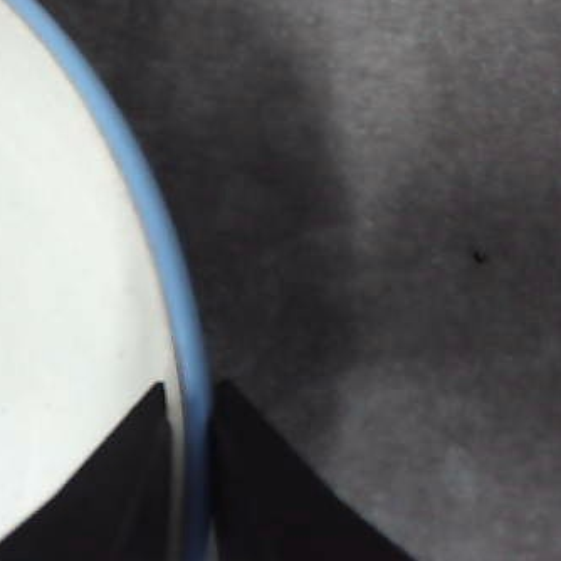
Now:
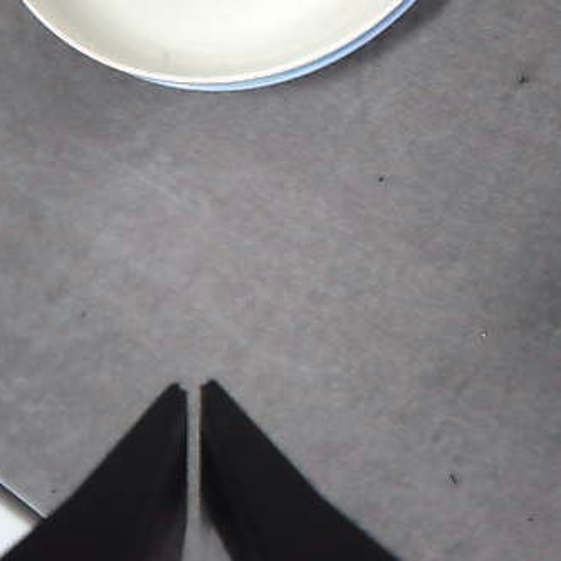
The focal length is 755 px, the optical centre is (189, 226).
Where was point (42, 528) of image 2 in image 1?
on the gripper
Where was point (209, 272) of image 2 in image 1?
out of view
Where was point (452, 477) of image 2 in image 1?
out of view
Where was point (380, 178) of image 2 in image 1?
out of view
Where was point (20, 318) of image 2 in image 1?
out of view
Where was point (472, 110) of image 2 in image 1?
out of view
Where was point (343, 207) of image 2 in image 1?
out of view
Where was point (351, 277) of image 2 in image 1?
out of view
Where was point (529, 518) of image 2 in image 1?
out of view
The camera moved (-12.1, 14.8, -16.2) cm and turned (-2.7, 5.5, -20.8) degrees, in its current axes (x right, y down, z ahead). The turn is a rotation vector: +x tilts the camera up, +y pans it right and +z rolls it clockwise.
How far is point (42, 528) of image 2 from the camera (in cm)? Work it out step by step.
In image 1: it moves with the camera, so can't triangulate
Depth by eye ≈ 8.0 cm
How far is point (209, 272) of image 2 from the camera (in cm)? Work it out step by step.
In image 1: out of view, so can't triangulate
Depth by eye ≈ 31.8 cm
